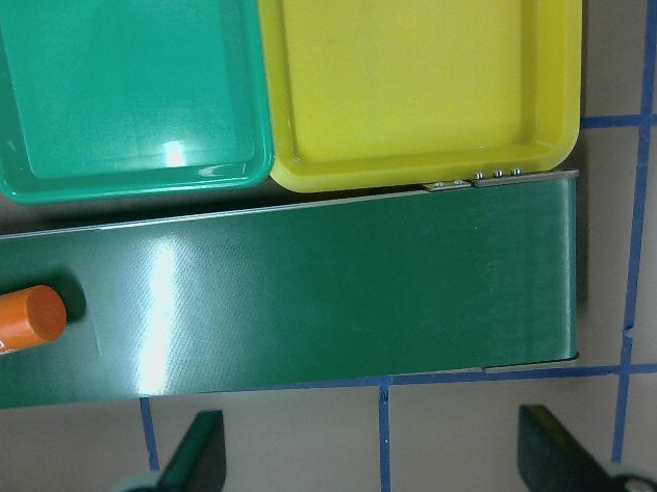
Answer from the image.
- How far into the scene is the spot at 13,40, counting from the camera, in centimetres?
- 42 centimetres.
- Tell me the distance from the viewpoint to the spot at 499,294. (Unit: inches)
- It's 15 inches away.
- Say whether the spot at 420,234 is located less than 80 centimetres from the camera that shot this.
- yep
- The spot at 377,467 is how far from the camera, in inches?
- Looks like 20 inches.
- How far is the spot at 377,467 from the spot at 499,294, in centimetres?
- That's roughly 24 centimetres.
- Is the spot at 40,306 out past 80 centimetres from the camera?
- nope
